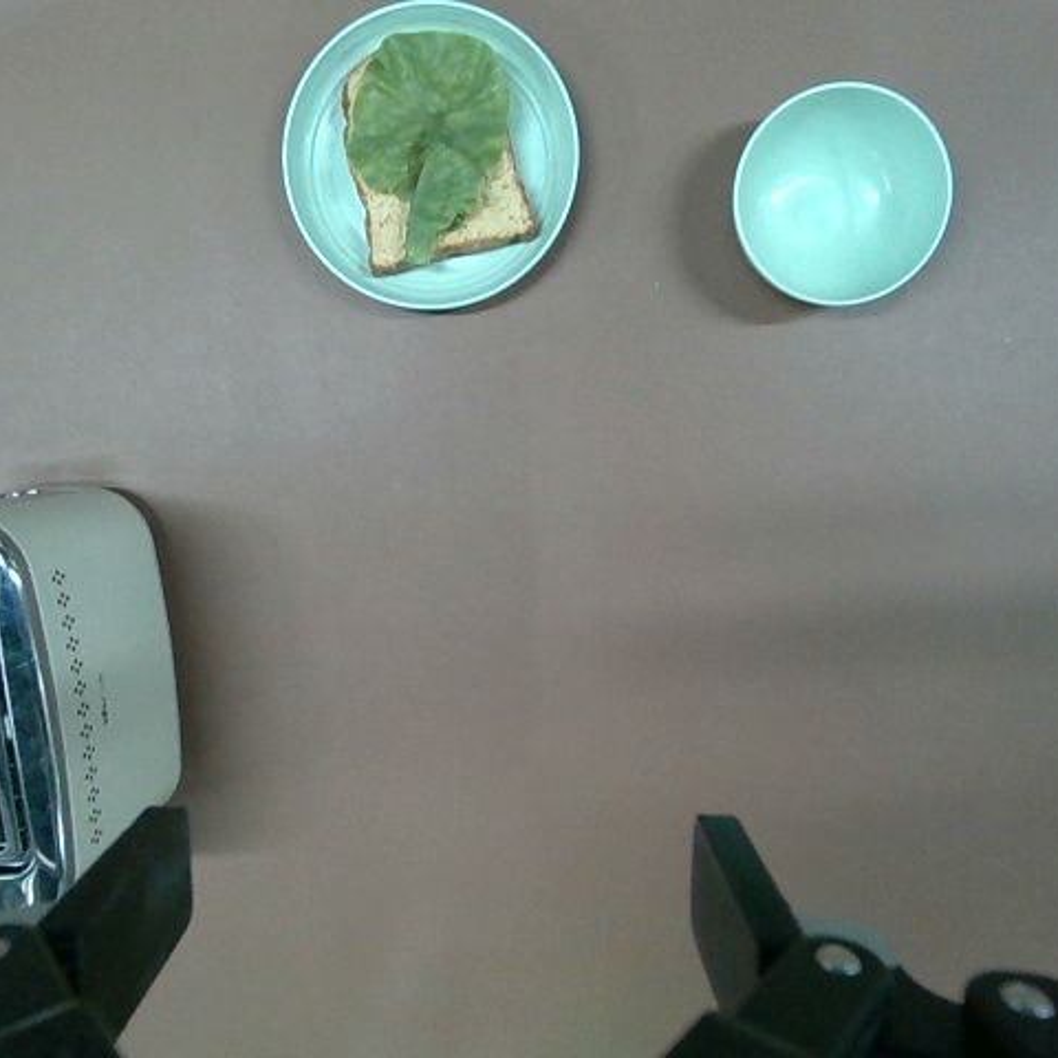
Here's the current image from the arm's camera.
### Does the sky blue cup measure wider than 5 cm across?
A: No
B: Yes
B

